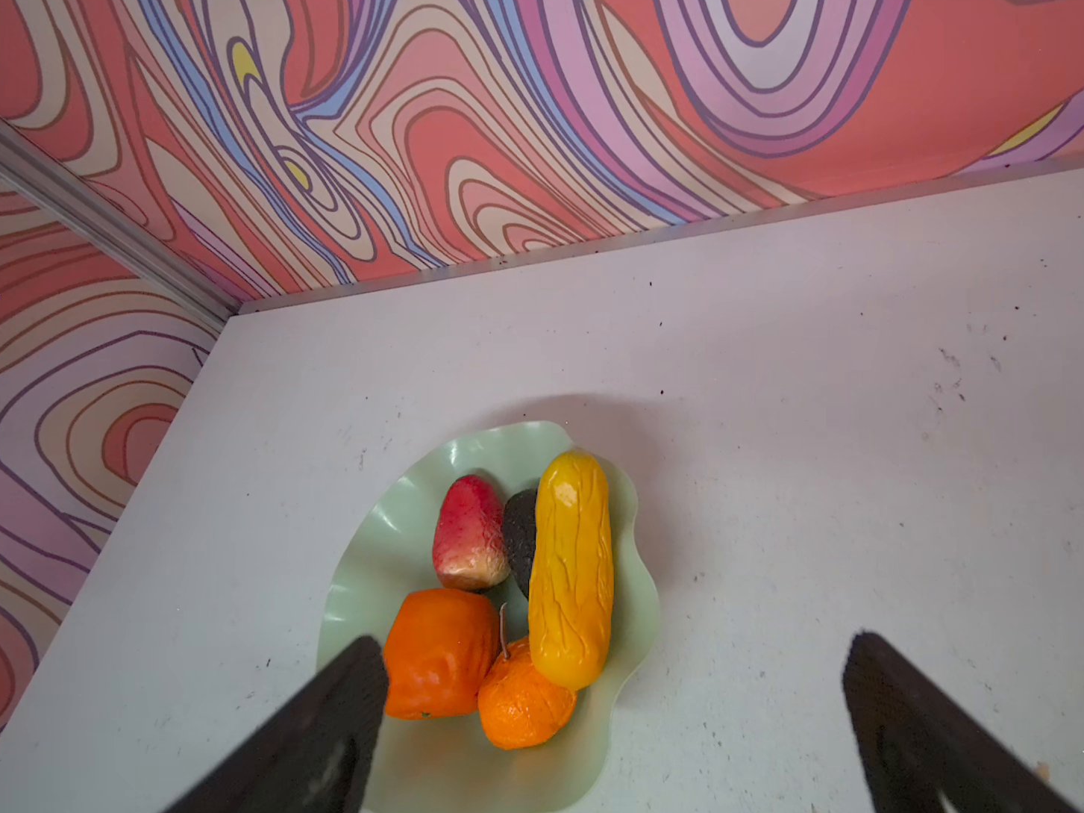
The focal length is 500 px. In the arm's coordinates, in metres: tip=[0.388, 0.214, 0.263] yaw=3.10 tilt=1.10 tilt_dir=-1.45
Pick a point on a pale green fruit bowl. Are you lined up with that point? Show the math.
Pale green fruit bowl: at (439, 777)
Going straight down, the gripper lands at: (741, 718)
Offset right in the image: about -0.167 m
Offset up in the image: about -0.024 m
Image right, in the arm's axes = (cos(yaw), sin(yaw)) = (cos(3.10), sin(3.10)) = (-0.999, 0.042)
Image up, in the arm's axes = (-sin(yaw), cos(yaw)) = (-0.042, -0.999)
Move = offset right * image right + offset up * image up = -0.167 * (-0.999, 0.042) + (-0.024) * (-0.042, -0.999) = (0.168, 0.017) m
Target = tip + move = (0.388, 0.214) + (0.168, 0.017) = (0.556, 0.231) m
Distance to move = sqrt(0.168^2 + 0.017^2) = 0.169 m
Lined up (within 0.02 m)? 0.169 >= 0.02, so no
